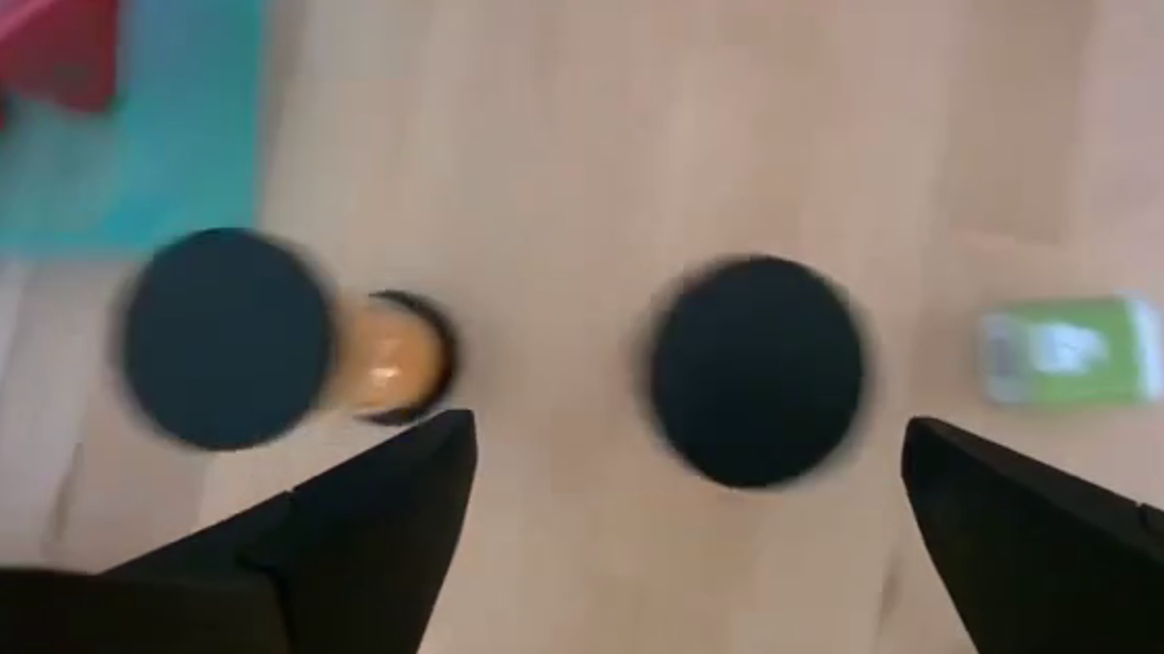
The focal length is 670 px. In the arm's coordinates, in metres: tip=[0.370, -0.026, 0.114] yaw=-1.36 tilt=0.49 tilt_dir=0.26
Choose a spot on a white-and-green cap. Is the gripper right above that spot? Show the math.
White-and-green cap: at (1075, 350)
Going straight down, the gripper lands at: (679, 438)
Gap right in the image ≈ 0.118 m
Gap up in the image ≈ 0.022 m
Image right, in the arm's axes = (cos(yaw), sin(yaw)) = (cos(-1.36), sin(-1.36)) = (0.209, -0.978)
Image up, in the arm's axes = (-sin(yaw), cos(yaw)) = (0.978, 0.209)
Move = gap right × image right + gap up × image up = 0.118 × (0.209, -0.978) + 0.022 × (0.978, 0.209) = (0.046, -0.111) m
Target = tip + move = (0.370, -0.026) + (0.046, -0.111) = (0.416, -0.137) m
Distance to move = √(0.046² + (-0.111)²) = 0.120 m
Lined up (within 0.02 m)? 0.120 ≥ 0.02, so no
